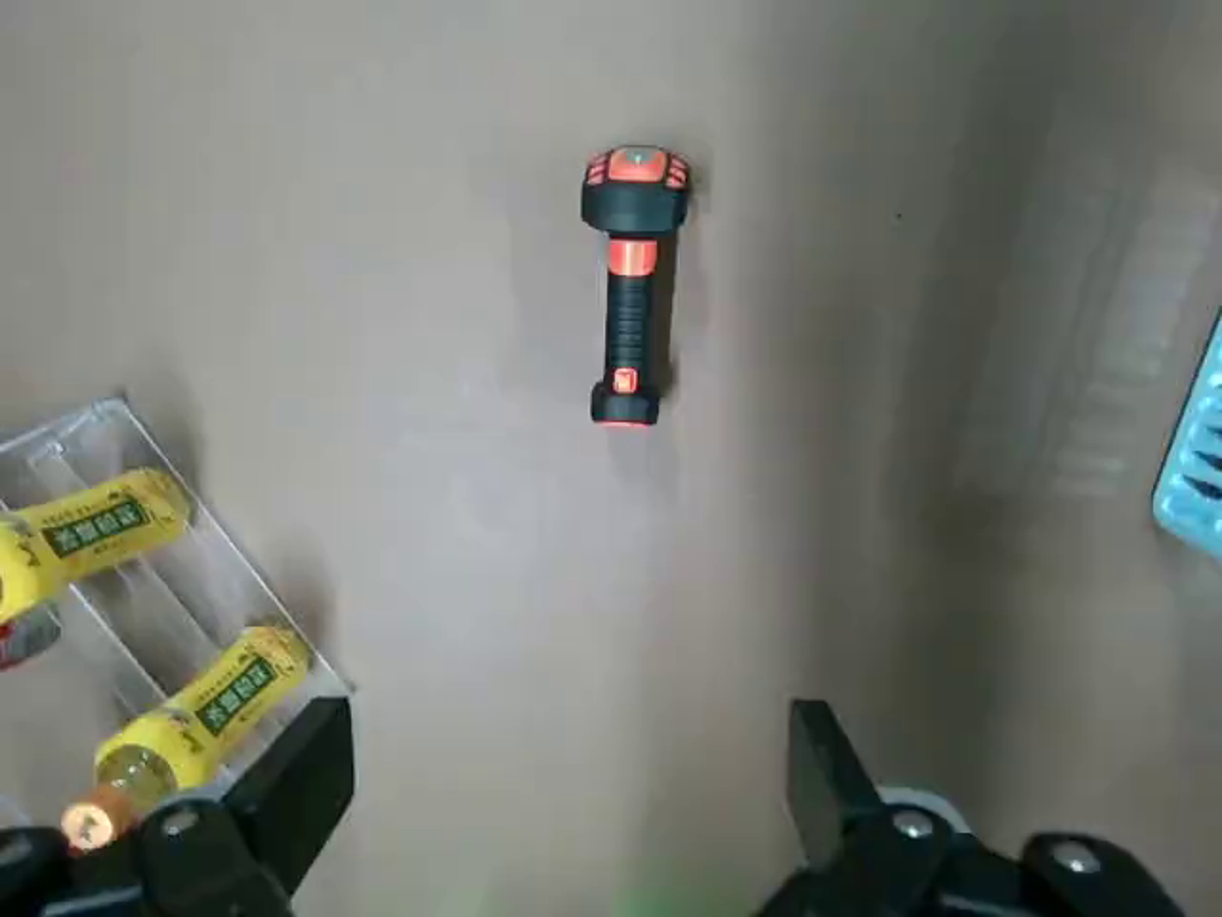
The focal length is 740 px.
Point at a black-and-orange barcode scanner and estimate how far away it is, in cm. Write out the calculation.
Location: (634, 190)
Edge pixels: (614, 425), (639, 145)
Apparent span = sqrt((639 - 614)^2 + (425 - 145)^2) = 281 px
Physical span ≈ 18.3 cm
Distance from the camera = focal length * physical span / apparent span = 740 * 18.3 / 281 = 48.2 cm
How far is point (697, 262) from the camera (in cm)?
54.7
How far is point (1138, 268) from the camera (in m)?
0.534
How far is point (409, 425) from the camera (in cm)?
58.2
